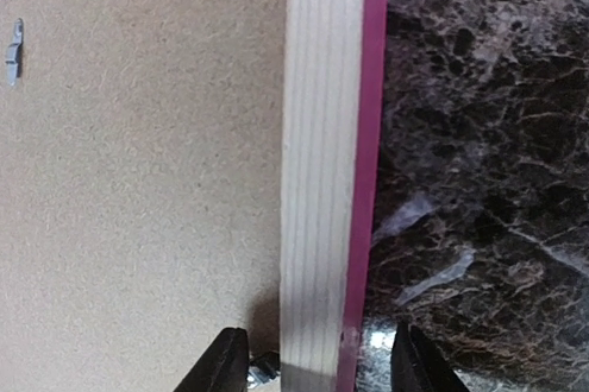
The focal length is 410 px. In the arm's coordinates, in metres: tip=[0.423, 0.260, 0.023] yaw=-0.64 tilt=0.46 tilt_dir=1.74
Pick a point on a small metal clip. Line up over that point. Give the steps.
Small metal clip: pixel (14, 49)
Going straight down, the gripper lands at: (321, 346)
Gap right in the image ≈ -0.114 m
Gap up in the image ≈ 0.082 m
Image right, in the arm's axes = (cos(yaw), sin(yaw)) = (cos(-0.64), sin(-0.64)) = (0.802, -0.597)
Image up, in the arm's axes = (-sin(yaw), cos(yaw)) = (0.597, 0.802)
Move = gap right · image right + gap up · image up = -0.114 · (0.802, -0.597) + 0.082 · (0.597, 0.802) = (-0.042, 0.134) m
Goal = tip + move = (0.423, 0.260) + (-0.042, 0.134) = (0.381, 0.394) m
Distance to move = √((-0.042)² + 0.134²) = 0.140 m
Already lined up (within 0.02 m)? 0.140 ≥ 0.02, so no
